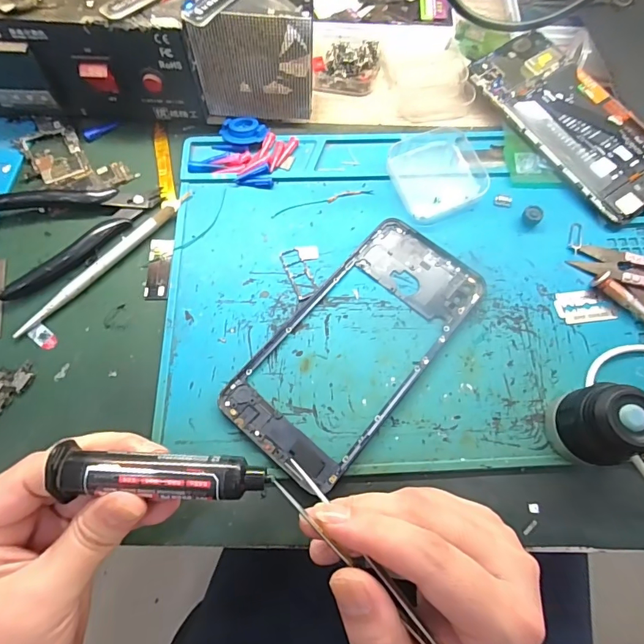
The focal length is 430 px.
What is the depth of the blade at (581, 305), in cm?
28.9
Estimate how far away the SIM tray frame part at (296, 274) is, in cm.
29.3
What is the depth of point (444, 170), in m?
0.314
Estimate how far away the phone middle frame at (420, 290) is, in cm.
27.5
